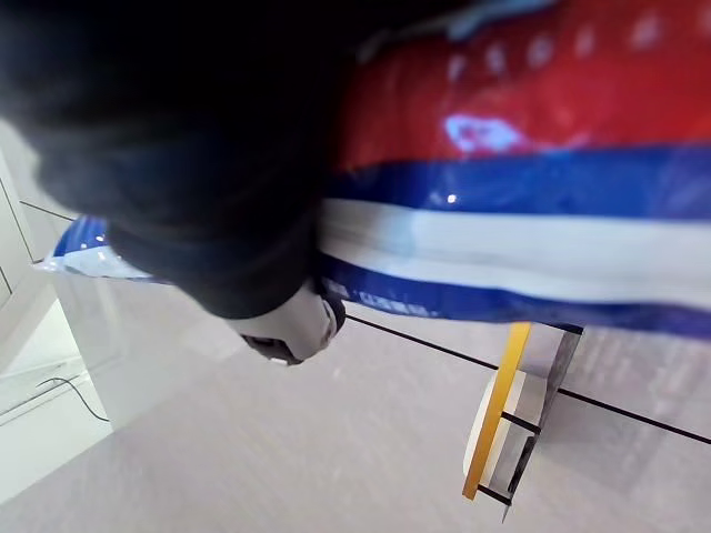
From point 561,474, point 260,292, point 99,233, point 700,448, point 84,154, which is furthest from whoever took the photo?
point 561,474

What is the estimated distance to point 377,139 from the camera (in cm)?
6.4

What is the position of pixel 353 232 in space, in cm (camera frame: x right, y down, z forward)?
(0.2, -1.1, 7.6)

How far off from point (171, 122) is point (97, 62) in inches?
0.42

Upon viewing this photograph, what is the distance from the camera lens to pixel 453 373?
0.461m

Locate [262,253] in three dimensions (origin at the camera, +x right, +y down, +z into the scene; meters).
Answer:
(-0.017, -0.005, 0.069)

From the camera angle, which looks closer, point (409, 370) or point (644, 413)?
point (644, 413)

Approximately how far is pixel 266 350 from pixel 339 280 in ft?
0.107

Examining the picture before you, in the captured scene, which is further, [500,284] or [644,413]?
[644,413]

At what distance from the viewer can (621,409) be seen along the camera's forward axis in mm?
360

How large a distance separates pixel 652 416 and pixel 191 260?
0.469 m

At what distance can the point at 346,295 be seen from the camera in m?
0.083

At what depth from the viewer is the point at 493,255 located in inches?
2.42

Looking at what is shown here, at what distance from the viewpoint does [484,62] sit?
5.3cm

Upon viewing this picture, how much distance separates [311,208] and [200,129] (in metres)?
0.030

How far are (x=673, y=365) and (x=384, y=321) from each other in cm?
31.5

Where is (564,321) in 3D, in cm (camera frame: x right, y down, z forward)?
(4.2, 0.8, 6.5)

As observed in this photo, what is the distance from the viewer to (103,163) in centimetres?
4.9

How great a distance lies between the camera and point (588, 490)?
411 millimetres

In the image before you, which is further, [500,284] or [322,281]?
[322,281]

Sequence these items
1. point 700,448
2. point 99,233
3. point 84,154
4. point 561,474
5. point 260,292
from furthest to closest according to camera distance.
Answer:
point 561,474 > point 700,448 > point 99,233 > point 260,292 > point 84,154

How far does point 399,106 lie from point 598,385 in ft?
1.408

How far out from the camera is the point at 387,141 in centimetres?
6.3
